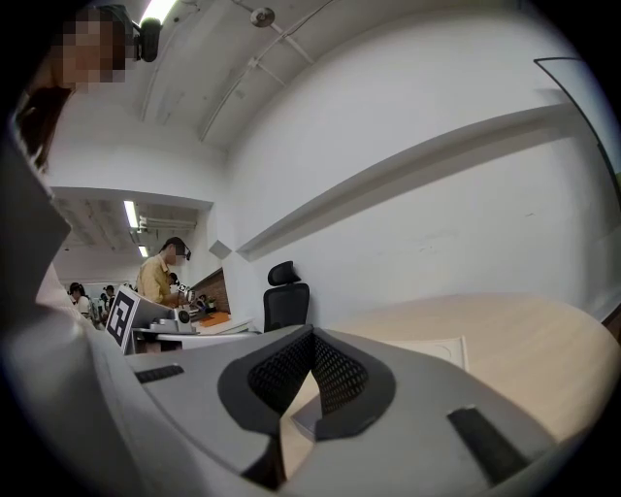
Estimate depth: pixel <422, 282>. In centimeters, please. Digits only.
65.4
Determine the distance from pixel <422, 282> to pixel <211, 158>. In centimeters, please. Digits only.
260.1
Please report the distance between the lens and pixel <248, 195>. In centimeters, please. Digits only.
134.9
Does pixel <211, 158> lie beyond 80cm of the camera?
Yes
Please determine how far apart pixel <397, 242> and pixel <330, 257> are. In centimeters, please. Digits only.
43.7
please estimate depth for pixel <397, 242>
In centimeters, please. Digits only.
73.8
